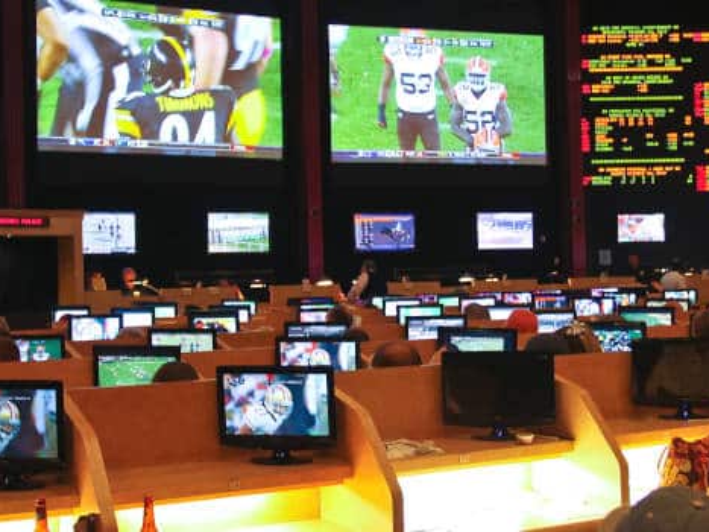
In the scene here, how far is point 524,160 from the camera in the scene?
21848 mm

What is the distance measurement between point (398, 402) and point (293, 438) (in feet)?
2.16

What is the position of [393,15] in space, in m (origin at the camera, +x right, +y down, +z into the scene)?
(0.76, -4.81, 21.03)

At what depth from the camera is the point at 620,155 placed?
20748mm

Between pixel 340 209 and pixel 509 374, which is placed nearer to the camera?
pixel 509 374

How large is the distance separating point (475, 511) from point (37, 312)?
12769 millimetres

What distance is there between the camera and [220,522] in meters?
4.62

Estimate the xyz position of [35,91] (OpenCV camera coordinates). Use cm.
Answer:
(-525, -286, 1802)

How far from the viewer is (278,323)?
1089 centimetres

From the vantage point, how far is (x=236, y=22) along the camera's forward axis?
19539 millimetres

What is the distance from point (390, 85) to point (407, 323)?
12.6m

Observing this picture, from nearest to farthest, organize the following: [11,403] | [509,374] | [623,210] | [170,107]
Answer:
1. [11,403]
2. [509,374]
3. [170,107]
4. [623,210]

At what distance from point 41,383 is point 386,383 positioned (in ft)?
5.10

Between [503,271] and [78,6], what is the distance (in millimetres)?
9798

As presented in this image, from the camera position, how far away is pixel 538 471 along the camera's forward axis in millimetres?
5118

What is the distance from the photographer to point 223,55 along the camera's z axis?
19383 millimetres

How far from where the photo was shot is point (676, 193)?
22.2m

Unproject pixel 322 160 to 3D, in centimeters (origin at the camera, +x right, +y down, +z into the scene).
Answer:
(-60, -200, 2071)

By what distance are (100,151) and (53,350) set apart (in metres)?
11.2

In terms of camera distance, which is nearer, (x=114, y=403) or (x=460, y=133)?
(x=114, y=403)

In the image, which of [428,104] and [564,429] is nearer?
[564,429]

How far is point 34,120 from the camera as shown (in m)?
18.1

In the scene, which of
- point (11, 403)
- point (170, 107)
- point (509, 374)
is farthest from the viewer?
point (170, 107)
